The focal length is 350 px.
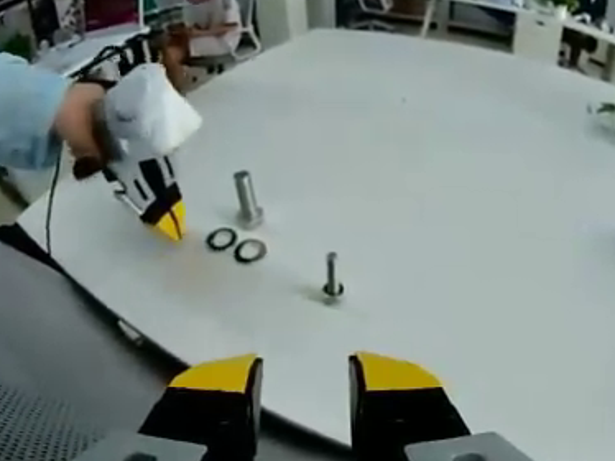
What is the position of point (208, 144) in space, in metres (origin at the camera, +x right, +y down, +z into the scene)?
(-0.168, -0.146, 0.564)

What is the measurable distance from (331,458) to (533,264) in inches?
11.16

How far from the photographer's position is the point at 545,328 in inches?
10.59

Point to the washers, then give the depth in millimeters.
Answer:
(242, 251), 377 millimeters

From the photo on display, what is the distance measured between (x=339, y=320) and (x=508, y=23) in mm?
5292

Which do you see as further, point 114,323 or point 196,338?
point 114,323

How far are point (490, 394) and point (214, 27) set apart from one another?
108.00 inches

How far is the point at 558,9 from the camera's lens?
204.8 cm

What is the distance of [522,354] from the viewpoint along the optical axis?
256 mm

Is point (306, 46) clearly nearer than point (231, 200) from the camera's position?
No

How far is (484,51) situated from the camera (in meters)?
0.93

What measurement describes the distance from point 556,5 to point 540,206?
10.636 ft

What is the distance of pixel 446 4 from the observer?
4.07 metres

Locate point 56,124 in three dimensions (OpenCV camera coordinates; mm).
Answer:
(-224, -91, 243)

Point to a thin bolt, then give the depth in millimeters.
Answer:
[332, 275], 299 millimeters

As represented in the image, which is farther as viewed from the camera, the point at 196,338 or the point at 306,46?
the point at 306,46

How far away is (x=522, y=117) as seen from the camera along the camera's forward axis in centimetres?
57.5

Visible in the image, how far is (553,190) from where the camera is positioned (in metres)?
0.41

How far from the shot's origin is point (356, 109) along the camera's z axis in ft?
2.02
